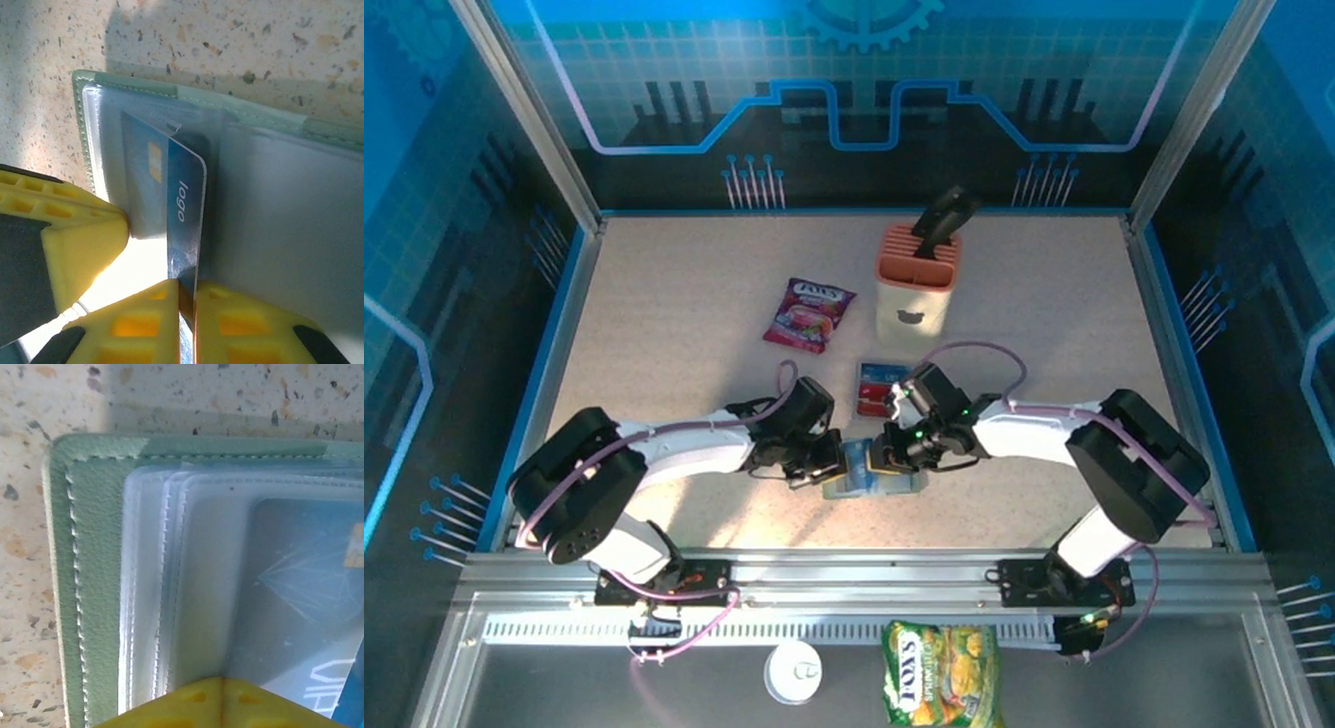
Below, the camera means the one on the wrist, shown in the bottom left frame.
the blue credit card located at column 320, row 593 horizontal side vs hand: right
the blue credit card located at column 320, row 593 axial distance ahead of gripper: 1 centimeter
horizontal and vertical fingertip correction for the holder located at column 221, row 682: right 0 centimeters / up 1 centimeter
the holder located at column 221, row 682 depth value: 9 centimeters
